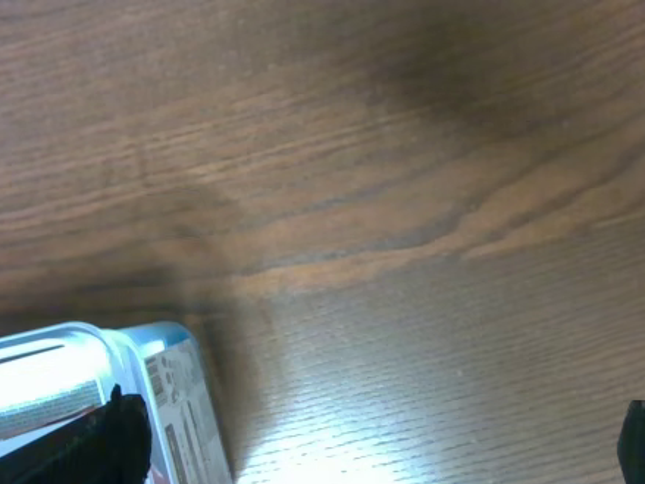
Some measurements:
(1) Give the lateral move that would center the gripper on the container near (3,384).
1. right by 18 centimetres
2. left by 18 centimetres
Solution: 2
